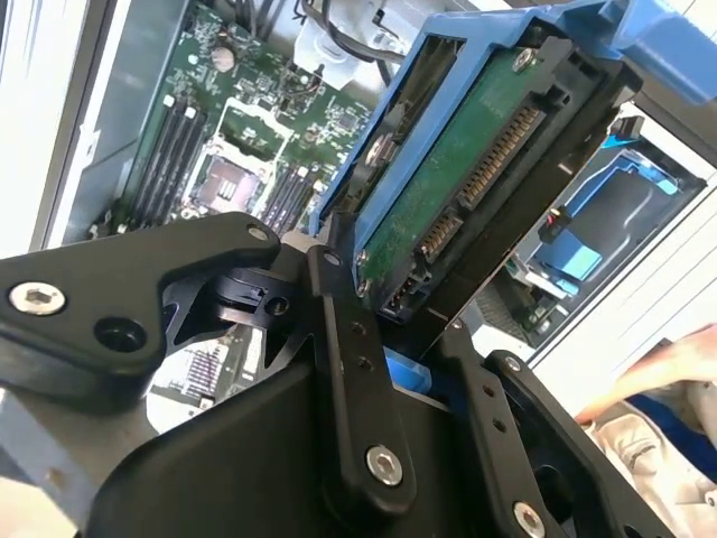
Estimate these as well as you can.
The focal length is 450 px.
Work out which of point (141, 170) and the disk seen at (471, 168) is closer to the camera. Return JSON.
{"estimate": "disk seen at (471, 168)"}
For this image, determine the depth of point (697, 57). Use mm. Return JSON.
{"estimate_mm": 72}
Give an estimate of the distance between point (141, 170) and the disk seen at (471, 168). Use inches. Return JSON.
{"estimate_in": 17.2}
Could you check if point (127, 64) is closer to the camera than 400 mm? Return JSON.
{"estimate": true}
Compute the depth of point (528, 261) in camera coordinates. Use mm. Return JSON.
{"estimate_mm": 376}
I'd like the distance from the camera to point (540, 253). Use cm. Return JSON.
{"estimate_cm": 39.5}
